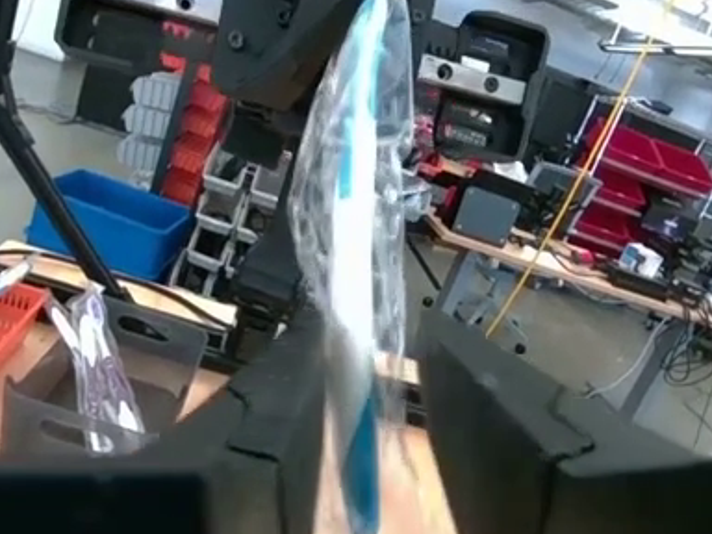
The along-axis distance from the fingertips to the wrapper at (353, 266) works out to 0.006 m.
